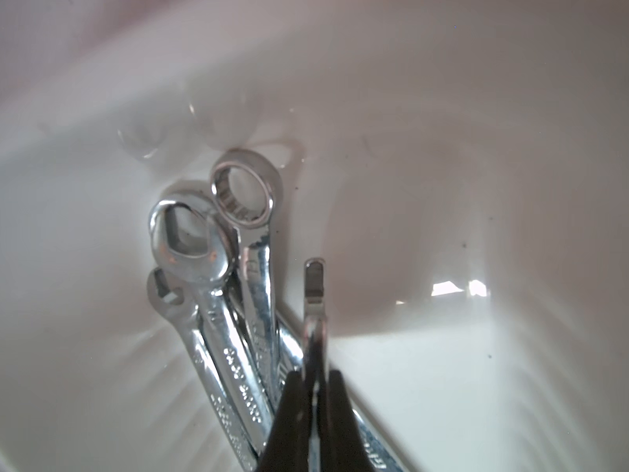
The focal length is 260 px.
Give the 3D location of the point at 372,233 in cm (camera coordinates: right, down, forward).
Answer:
(2.2, -0.1, 9.7)

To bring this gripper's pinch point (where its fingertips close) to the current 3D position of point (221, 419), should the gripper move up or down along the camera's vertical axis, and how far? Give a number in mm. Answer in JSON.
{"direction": "down", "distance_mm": 40}

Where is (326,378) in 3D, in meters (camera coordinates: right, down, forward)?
(0.004, 0.046, 0.092)

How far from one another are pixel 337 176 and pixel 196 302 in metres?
0.08

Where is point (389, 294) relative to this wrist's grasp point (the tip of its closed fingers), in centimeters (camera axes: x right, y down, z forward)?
(2.6, -2.9, 0.9)

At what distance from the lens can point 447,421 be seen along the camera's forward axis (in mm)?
116

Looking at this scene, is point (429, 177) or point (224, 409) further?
point (224, 409)

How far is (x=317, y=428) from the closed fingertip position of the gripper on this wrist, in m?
0.02

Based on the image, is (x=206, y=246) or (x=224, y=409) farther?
(x=224, y=409)

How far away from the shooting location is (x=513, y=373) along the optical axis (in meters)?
0.10

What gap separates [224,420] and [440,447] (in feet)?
0.35

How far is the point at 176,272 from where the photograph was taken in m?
0.12

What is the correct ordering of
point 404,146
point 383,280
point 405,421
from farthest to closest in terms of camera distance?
1. point 405,421
2. point 383,280
3. point 404,146

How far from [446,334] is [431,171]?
60 mm

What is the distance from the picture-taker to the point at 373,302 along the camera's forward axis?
108 mm

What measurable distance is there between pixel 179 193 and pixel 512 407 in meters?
0.16

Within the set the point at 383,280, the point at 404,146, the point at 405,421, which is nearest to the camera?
the point at 404,146

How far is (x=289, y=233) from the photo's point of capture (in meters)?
0.11

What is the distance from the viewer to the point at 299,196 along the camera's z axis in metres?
0.10

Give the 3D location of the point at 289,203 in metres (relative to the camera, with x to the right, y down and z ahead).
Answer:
(-0.009, -0.012, 0.101)

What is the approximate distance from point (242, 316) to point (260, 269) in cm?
2.5

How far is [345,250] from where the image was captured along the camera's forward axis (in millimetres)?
103

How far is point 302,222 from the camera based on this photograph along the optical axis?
0.10 meters

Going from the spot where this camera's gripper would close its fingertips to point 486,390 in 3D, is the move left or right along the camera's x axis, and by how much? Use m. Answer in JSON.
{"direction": "right", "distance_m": 0.067}

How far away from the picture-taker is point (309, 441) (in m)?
0.07

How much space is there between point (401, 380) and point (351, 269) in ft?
0.18
